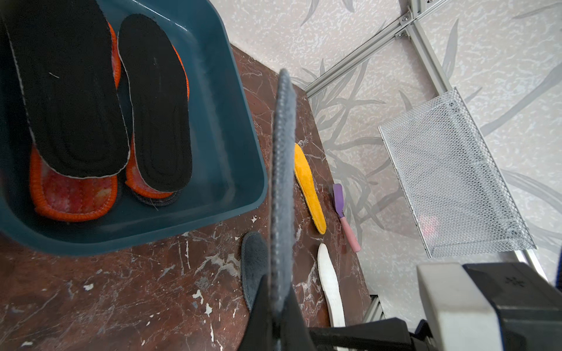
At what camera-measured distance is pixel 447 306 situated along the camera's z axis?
8.5cm

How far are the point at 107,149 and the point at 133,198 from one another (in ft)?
0.19

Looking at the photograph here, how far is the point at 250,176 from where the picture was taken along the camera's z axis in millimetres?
313

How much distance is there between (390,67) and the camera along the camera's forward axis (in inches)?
24.77

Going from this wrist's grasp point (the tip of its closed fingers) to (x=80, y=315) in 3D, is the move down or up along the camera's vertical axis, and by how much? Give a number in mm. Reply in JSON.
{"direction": "down", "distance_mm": 64}

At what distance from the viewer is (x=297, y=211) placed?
0.47 meters

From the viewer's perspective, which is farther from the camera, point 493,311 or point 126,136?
point 126,136

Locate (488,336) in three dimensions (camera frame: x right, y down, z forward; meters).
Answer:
(0.083, 0.061, 0.079)

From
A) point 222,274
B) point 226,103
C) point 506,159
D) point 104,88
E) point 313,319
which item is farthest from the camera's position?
point 506,159

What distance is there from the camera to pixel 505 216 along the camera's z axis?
1.483 feet

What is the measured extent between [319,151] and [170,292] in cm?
55.7

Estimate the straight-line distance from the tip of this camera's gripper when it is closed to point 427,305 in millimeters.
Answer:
75

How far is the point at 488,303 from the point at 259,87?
0.52 metres

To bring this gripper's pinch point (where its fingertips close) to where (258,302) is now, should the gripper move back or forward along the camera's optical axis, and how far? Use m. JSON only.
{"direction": "back", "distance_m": 0.020}

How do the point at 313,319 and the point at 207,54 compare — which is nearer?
the point at 207,54

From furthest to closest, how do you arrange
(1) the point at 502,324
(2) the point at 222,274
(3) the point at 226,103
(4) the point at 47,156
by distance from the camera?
(3) the point at 226,103 > (2) the point at 222,274 > (4) the point at 47,156 > (1) the point at 502,324

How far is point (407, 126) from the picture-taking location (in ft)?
1.73

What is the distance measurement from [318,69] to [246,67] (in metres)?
0.32

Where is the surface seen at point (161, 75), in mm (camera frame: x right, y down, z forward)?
(-157, -123, 261)

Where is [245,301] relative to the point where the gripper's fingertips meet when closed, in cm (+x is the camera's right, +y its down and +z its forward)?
(-5.0, 12.4, 19.3)

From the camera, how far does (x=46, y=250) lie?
0.399 feet

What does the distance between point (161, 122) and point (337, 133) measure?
61.6cm

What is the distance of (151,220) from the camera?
0.23 metres

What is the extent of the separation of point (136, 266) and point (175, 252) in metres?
0.04

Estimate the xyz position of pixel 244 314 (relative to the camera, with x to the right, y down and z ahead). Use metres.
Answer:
(-0.051, 0.190, 0.285)

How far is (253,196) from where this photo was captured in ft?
0.96

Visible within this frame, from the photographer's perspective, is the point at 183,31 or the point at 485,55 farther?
the point at 485,55
